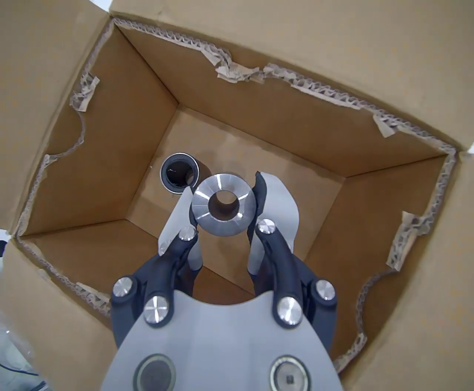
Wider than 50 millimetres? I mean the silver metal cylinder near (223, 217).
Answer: no
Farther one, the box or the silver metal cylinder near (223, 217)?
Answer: box
